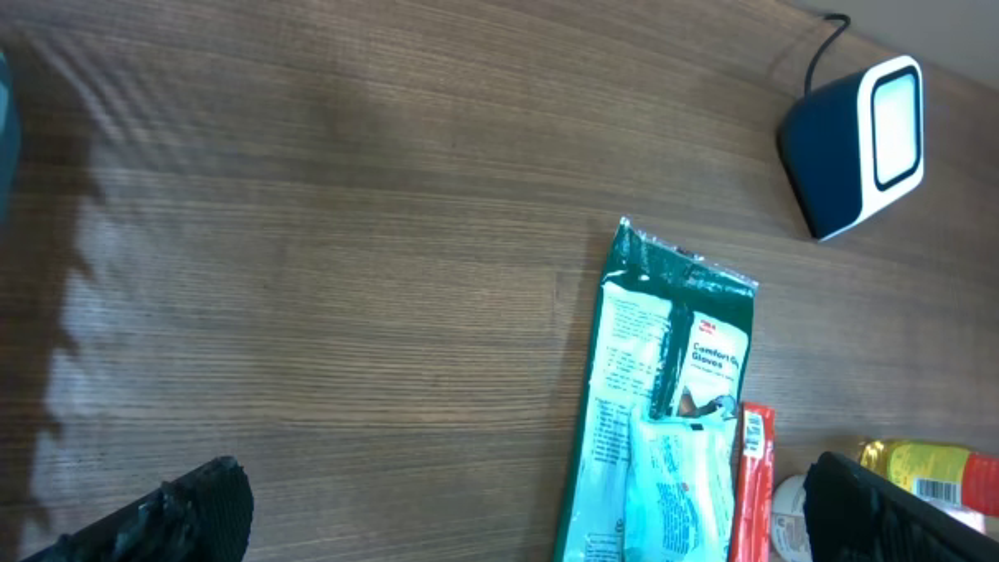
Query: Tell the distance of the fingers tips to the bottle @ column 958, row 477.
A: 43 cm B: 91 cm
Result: A
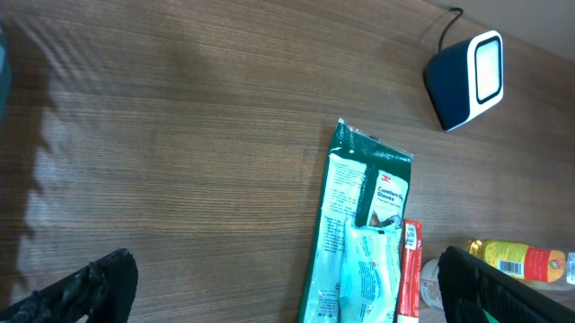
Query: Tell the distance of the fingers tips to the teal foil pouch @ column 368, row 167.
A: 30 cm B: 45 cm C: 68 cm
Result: A
